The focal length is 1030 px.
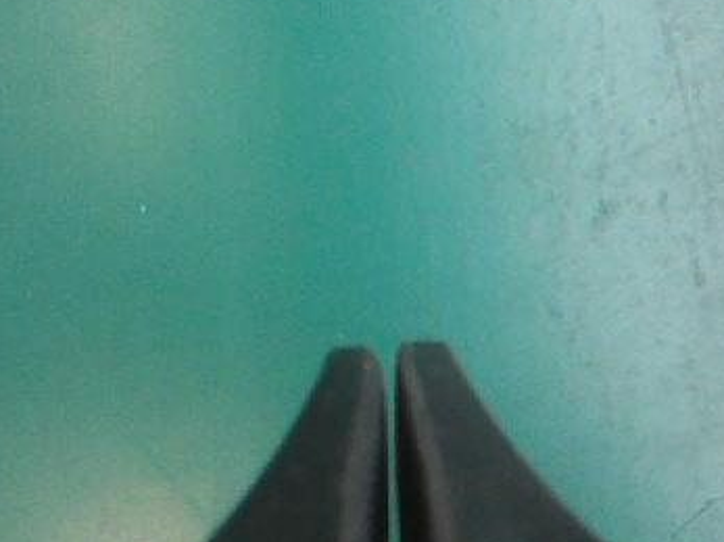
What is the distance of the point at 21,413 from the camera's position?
34.3 cm

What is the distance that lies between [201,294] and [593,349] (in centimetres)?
12.6

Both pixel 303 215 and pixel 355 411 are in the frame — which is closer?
pixel 355 411

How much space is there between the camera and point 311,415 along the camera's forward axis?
10.0 centimetres

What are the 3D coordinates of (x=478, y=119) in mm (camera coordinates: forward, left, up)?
(336, -39, 50)

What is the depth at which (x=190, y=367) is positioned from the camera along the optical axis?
0.336 metres

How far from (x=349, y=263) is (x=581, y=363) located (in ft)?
0.257

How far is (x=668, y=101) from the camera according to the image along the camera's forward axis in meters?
0.326

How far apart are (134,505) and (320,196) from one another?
11.1 cm

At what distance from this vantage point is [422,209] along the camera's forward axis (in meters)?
0.333

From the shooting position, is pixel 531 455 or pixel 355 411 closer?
pixel 355 411

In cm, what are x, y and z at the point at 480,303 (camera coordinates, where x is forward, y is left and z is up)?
(32.4, -3.7, -1.0)

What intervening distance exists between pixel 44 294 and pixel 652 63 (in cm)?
21.5

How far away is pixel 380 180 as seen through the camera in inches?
13.29

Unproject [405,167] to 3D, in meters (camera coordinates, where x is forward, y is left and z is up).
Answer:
(0.337, -0.014, 0.034)

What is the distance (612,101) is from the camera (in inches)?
12.96

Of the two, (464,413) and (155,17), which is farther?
(155,17)

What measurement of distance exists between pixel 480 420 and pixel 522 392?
0.729 feet

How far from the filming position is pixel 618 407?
31.1cm

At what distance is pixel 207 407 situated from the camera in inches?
13.09

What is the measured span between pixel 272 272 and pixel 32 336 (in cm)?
8.3
